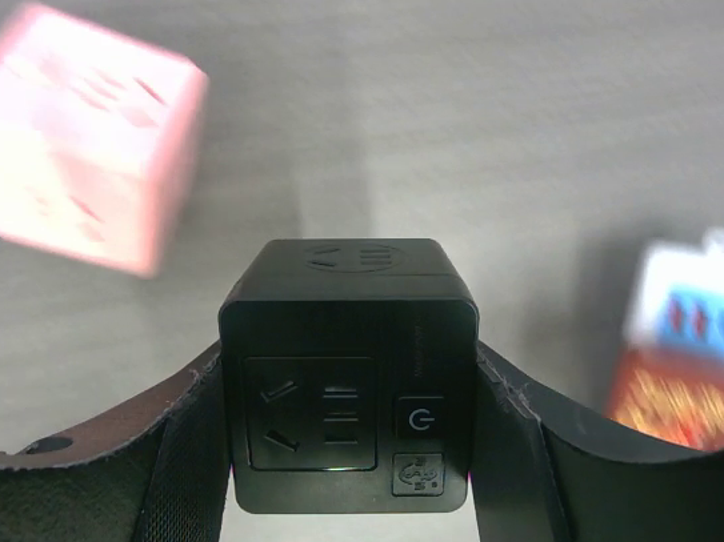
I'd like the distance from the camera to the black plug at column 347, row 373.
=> Roughly 12.0 cm from the viewpoint.
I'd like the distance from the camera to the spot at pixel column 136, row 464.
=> Roughly 7.4 cm from the viewpoint.
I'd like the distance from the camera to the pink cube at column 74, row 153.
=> Roughly 15.6 cm from the viewpoint.
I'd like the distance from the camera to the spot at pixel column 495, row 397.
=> Roughly 10.7 cm from the viewpoint.
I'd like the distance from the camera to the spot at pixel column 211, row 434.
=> Roughly 11.1 cm from the viewpoint.
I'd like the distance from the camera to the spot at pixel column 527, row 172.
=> Roughly 27.6 cm from the viewpoint.
